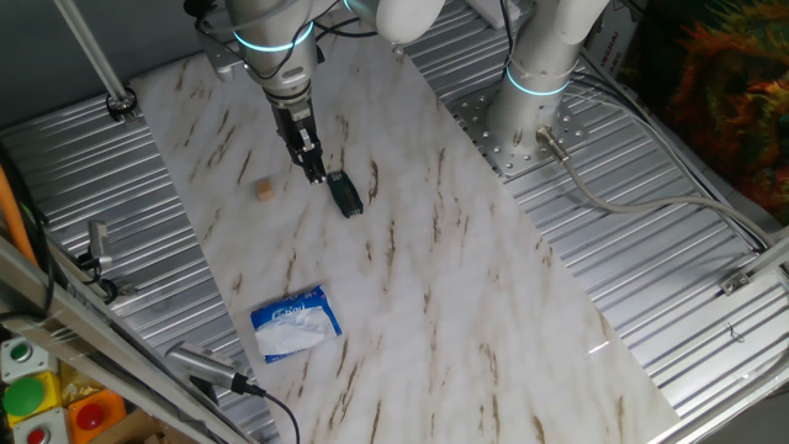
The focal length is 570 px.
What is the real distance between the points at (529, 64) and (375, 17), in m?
0.484
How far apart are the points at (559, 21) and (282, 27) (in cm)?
48.7
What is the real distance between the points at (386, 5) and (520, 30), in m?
0.485
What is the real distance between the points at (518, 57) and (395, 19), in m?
0.487
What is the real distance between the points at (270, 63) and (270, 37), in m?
0.045
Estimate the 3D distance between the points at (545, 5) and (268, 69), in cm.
48.3
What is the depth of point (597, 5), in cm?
92.1
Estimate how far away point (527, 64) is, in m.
1.043
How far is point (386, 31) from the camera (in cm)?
64.5
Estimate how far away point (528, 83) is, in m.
1.074
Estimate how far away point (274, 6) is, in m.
0.638
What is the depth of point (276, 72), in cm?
72.6
